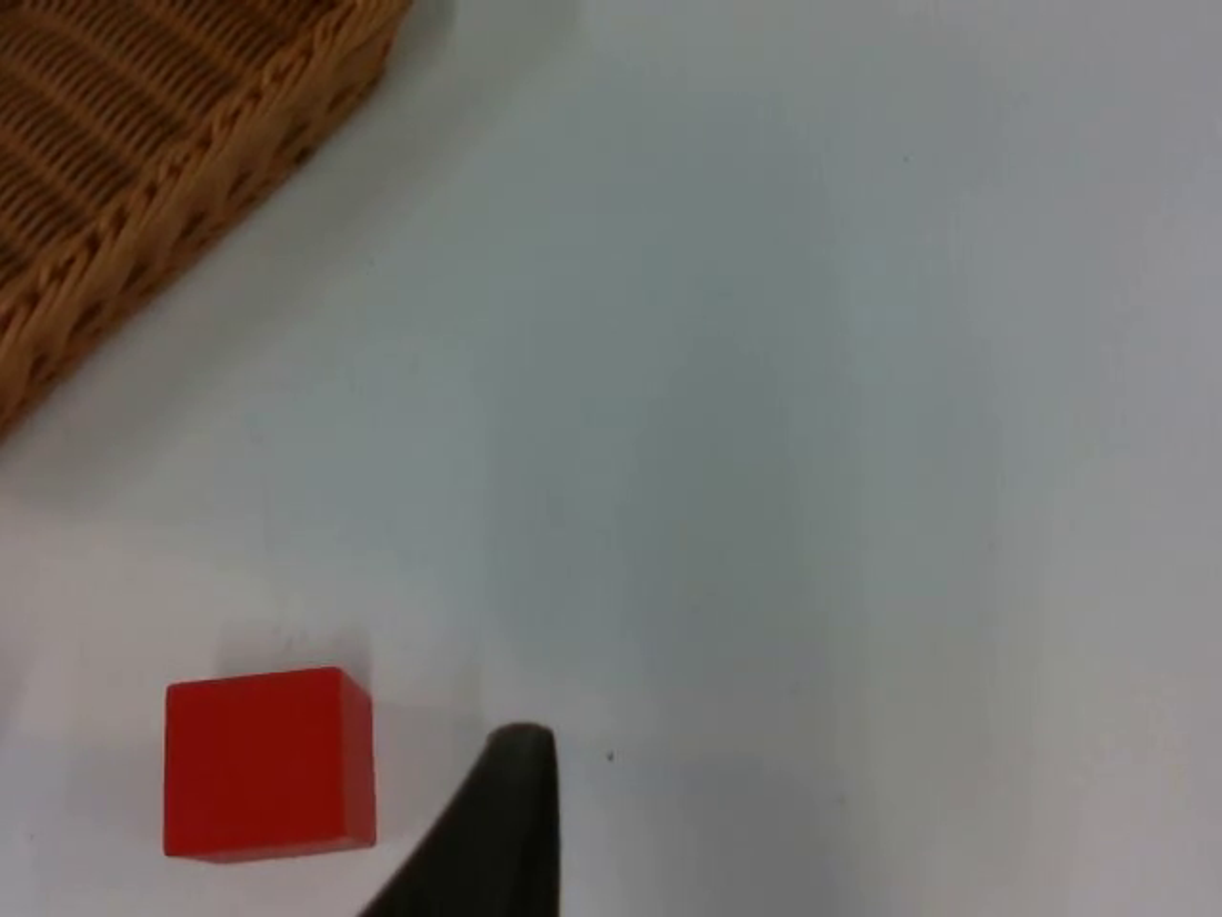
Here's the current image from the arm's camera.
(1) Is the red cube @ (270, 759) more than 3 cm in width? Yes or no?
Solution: yes
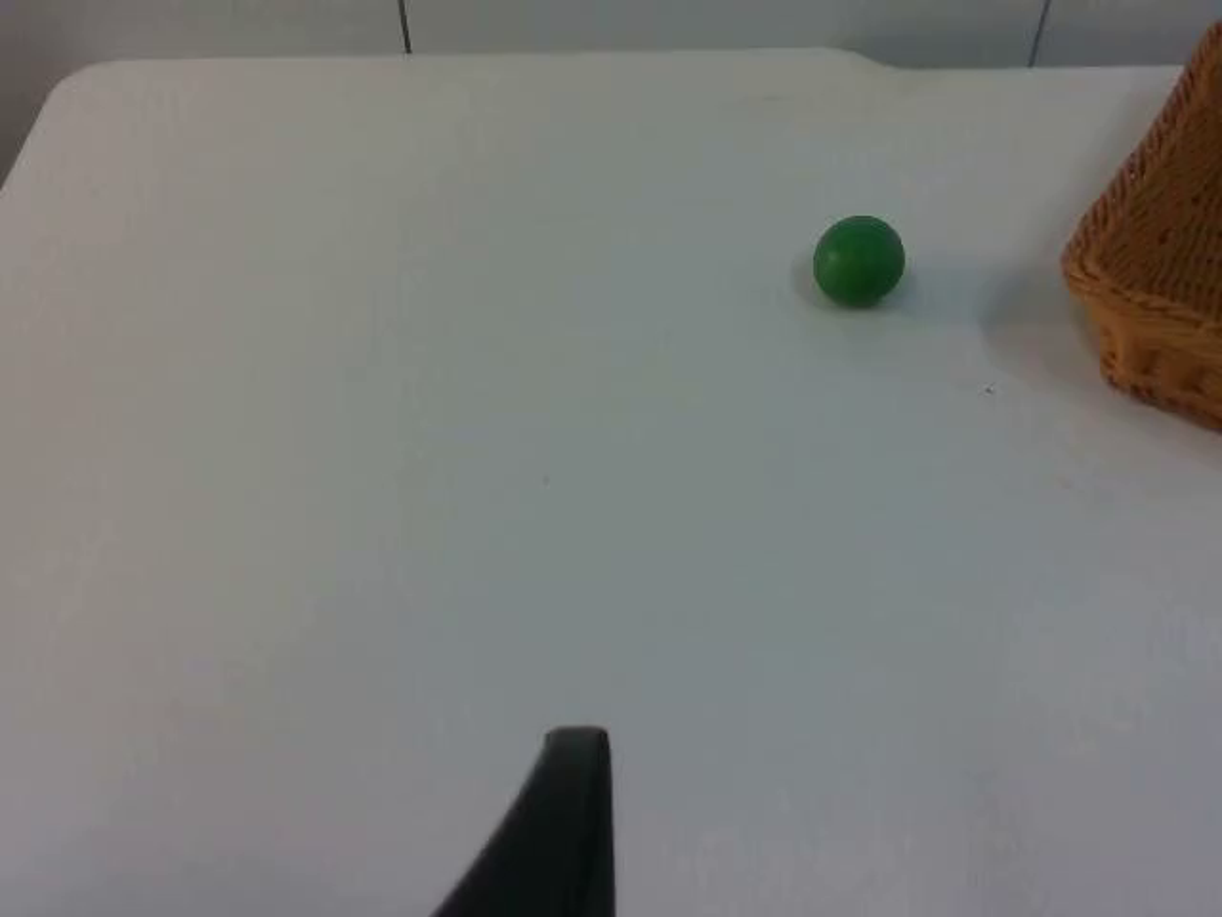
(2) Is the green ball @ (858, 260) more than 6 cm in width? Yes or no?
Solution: no
